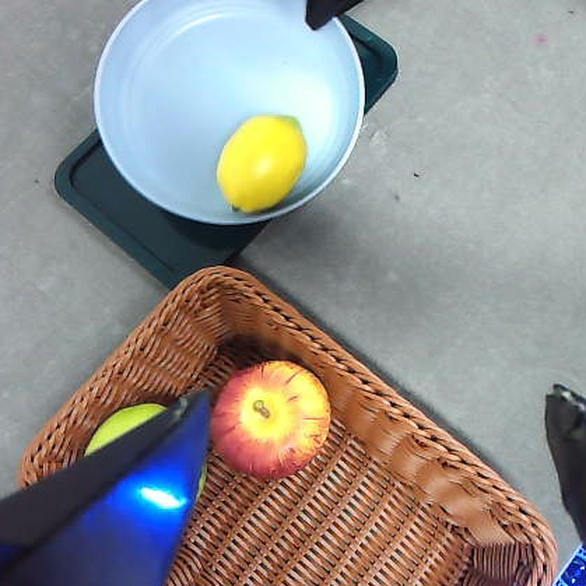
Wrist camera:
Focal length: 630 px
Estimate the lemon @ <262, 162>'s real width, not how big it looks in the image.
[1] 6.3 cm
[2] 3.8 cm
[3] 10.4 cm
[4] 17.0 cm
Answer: [1] 6.3 cm
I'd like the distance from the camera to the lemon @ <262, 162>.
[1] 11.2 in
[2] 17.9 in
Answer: [2] 17.9 in
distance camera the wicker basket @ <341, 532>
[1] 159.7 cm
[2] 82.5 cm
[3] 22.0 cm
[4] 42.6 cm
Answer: [4] 42.6 cm
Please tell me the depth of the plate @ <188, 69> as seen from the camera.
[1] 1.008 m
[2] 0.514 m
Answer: [2] 0.514 m
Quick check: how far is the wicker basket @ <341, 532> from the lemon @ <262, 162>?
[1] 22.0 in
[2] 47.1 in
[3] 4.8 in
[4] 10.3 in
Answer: [4] 10.3 in
